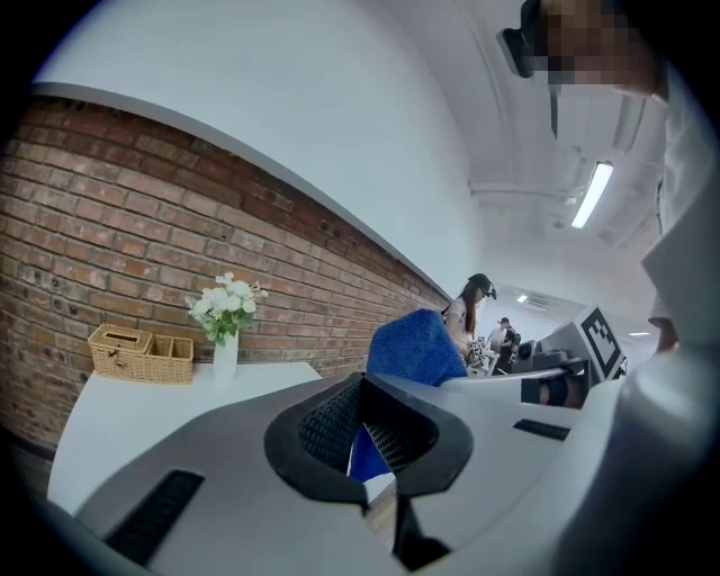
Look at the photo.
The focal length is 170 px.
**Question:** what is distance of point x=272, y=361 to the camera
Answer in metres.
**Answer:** It's 0.651 m away.

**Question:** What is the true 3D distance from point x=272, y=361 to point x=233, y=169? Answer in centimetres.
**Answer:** Around 73.9 cm, point to point.

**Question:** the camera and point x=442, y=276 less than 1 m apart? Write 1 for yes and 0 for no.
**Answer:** 0

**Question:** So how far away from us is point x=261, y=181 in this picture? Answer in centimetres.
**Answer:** I'd estimate 47.8 cm.

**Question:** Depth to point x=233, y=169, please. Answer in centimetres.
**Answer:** I'd say 40.3 cm.

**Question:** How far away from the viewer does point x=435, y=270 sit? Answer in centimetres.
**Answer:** 130.1 cm from the camera.

